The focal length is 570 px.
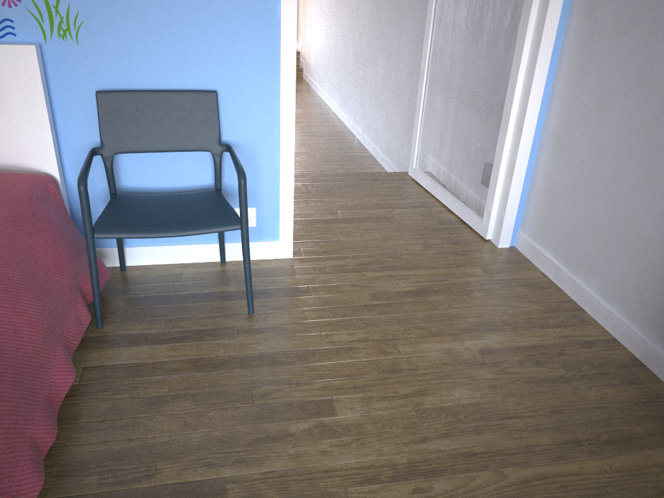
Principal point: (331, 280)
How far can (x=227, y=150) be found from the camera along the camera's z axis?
6.60 feet

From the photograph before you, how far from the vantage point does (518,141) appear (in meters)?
2.34

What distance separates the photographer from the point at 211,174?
215 centimetres

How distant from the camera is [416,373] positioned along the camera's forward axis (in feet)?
5.69

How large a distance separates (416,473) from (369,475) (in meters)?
0.11

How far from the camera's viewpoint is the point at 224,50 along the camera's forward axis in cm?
195

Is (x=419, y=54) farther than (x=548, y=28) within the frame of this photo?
Yes

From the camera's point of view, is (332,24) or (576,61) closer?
(576,61)

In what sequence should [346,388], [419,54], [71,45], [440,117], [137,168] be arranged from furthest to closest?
1. [419,54]
2. [440,117]
3. [137,168]
4. [71,45]
5. [346,388]

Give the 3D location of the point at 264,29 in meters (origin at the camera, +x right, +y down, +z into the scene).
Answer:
(-0.23, -0.85, 1.94)

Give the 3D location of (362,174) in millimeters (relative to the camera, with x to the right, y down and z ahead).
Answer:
(180, -620, 3361)

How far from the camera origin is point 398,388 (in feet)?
5.48

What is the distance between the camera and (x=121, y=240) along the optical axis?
212 centimetres

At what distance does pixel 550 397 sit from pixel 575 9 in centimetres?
141

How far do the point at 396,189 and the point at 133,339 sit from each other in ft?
5.95

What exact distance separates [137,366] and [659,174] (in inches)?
65.8

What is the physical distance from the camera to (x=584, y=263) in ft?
6.94

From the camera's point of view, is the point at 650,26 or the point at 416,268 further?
the point at 416,268

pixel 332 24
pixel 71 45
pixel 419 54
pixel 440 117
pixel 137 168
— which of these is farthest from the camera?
pixel 332 24

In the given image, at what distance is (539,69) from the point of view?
7.21 feet

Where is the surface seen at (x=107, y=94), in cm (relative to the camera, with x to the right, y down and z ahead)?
(-73, -61, 188)

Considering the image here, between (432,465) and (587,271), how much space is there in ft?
3.56

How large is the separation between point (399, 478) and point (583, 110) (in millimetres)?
1495
